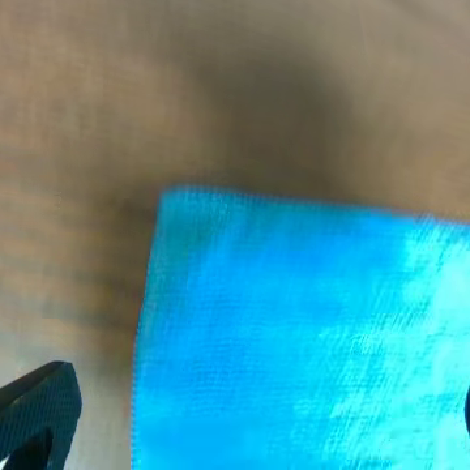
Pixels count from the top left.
| fingertip distance (the cloth seen at [332, 311]) | 11.5 centimetres |
